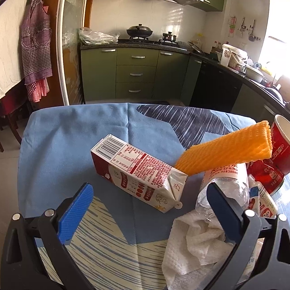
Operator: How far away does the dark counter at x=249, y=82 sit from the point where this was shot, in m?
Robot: 0.691m.
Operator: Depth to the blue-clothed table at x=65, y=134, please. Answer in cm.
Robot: 23.7cm, roughly.
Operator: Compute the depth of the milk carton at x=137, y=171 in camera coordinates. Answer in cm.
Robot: It's roughly 14.1cm from the lens.
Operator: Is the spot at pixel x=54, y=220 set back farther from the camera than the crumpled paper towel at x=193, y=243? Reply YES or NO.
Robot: NO
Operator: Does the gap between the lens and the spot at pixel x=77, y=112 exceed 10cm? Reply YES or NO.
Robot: YES
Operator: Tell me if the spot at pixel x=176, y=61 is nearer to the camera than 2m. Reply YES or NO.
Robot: YES
